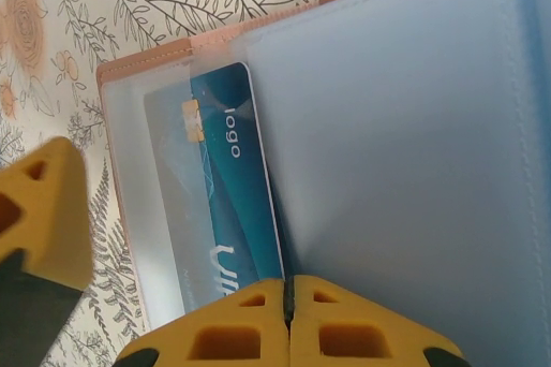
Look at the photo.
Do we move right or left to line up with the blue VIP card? left
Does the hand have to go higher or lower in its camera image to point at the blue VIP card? up
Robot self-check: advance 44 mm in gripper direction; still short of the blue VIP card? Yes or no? no
